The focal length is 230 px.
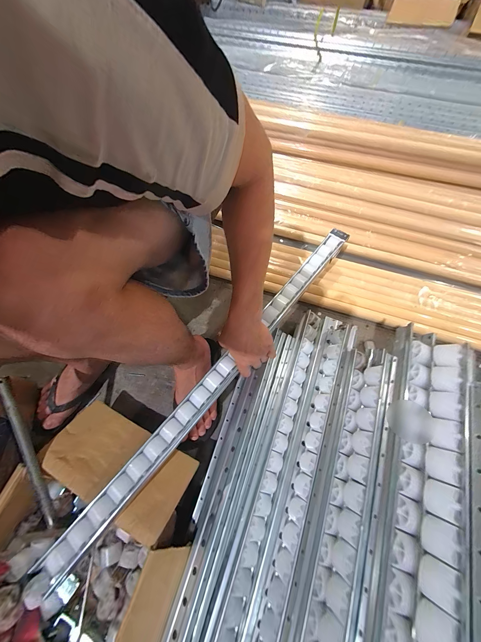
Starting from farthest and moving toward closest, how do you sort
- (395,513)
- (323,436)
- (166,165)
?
(323,436)
(395,513)
(166,165)

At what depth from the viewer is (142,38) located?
10.1 cm

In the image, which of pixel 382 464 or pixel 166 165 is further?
pixel 382 464

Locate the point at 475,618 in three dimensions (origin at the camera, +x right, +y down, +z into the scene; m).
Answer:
(0.215, 0.272, 0.208)

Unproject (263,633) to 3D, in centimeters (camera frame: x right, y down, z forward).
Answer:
(3.3, 46.0, 33.5)

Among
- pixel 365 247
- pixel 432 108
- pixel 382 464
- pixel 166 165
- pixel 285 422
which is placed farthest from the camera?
pixel 432 108

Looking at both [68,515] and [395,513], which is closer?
[395,513]

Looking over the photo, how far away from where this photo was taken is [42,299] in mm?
159

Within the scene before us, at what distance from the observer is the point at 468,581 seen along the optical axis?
220mm

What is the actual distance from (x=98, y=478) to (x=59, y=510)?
11.4 centimetres

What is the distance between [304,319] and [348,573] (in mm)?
428

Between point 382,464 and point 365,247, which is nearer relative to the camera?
point 382,464

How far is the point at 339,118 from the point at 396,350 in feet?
2.708

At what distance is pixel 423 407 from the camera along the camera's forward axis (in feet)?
1.055

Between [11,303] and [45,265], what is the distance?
33 millimetres

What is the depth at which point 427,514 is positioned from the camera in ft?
0.853

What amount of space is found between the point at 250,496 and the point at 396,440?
0.276 meters

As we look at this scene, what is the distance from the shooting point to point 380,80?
96.0 cm

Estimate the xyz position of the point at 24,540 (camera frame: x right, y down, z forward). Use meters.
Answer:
(-0.393, 0.398, 0.413)

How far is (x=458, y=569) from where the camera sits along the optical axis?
0.748ft

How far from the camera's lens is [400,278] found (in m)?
0.647

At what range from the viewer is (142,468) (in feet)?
1.206

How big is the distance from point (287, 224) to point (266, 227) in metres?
0.444
